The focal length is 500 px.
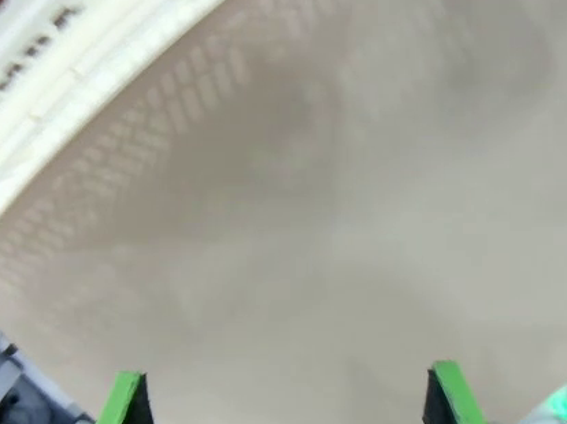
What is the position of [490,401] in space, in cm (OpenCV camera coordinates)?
(15.7, 14.2, 33.4)

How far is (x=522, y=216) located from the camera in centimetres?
29.6

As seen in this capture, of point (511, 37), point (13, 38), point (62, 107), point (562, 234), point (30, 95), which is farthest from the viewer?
point (562, 234)

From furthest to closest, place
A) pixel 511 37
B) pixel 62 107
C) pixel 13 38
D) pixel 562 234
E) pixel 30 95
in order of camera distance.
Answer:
pixel 562 234 → pixel 511 37 → pixel 62 107 → pixel 30 95 → pixel 13 38

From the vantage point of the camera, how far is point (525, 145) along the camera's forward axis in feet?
0.932

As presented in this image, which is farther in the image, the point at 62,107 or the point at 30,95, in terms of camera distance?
the point at 62,107

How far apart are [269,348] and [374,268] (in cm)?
8.8

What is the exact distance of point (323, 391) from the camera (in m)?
0.331

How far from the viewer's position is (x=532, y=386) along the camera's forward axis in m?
0.331

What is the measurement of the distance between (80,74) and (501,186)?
0.808ft

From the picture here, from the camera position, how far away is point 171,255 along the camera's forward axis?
12.02 inches

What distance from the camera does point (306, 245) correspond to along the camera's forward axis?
30.3 centimetres

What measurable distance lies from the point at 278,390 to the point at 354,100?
20.0 cm

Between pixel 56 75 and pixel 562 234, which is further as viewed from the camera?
pixel 562 234

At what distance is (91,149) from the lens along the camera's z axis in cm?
28.8

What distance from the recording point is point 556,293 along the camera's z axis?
1.017 feet

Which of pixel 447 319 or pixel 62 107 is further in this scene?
pixel 447 319

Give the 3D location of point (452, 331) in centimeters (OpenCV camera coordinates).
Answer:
(11.5, 8.1, 31.8)

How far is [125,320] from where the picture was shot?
0.318 meters

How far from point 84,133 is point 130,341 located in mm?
143

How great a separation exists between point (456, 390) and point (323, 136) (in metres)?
0.194

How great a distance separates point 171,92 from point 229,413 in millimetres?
224

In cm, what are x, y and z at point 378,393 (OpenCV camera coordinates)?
(6.7, 12.8, 33.1)
